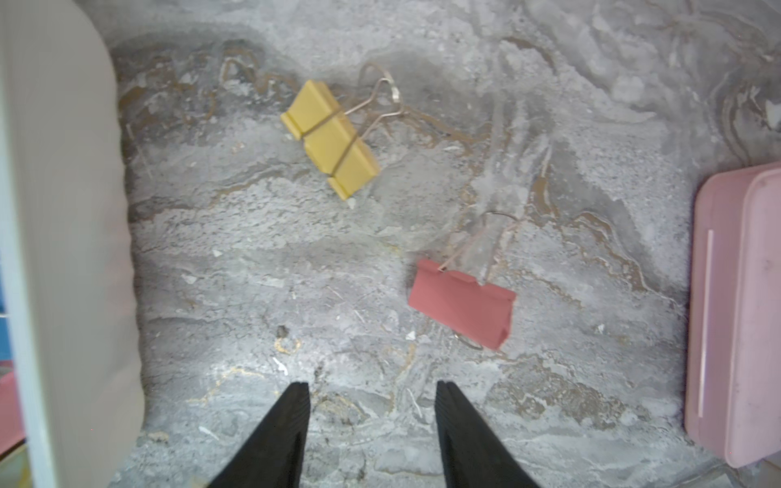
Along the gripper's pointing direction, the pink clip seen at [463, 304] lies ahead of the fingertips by five centimetres.
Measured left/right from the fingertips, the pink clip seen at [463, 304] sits four centimetres to the right.
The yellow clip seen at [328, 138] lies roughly eleven centimetres from the fingertips.
